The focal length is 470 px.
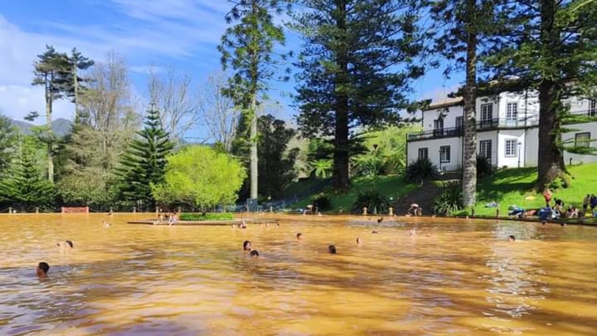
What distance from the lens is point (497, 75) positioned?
2564 cm

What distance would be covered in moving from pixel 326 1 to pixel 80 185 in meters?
24.8

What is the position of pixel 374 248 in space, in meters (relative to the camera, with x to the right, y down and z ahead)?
(2.12, 2.24, 13.02)

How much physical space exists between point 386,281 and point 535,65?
17349 millimetres

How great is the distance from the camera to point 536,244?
44.2 feet

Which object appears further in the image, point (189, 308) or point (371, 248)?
point (371, 248)

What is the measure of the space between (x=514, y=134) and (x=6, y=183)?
134 ft

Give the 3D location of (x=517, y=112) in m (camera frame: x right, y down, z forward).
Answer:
(19.12, -4.87, 40.84)

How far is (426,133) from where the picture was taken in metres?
45.0

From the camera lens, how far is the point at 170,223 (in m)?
22.6

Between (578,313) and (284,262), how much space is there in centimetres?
610

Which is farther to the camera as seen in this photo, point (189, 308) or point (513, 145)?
point (513, 145)

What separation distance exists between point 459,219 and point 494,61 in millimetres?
8159

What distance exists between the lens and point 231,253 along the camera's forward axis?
39.5 feet

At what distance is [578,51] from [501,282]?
60.5 ft

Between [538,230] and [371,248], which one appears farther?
[538,230]

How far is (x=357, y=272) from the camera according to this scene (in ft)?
30.5

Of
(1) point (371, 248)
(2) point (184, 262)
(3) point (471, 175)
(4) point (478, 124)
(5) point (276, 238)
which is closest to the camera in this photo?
(2) point (184, 262)

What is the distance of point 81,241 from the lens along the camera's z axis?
1522 centimetres

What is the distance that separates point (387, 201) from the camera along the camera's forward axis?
31.0 metres

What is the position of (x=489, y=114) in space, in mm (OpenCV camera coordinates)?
(17254, -4861, 42250)

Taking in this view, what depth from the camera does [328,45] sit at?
33.1 meters

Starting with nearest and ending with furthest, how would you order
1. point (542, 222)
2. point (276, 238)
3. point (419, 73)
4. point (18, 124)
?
point (276, 238)
point (542, 222)
point (419, 73)
point (18, 124)
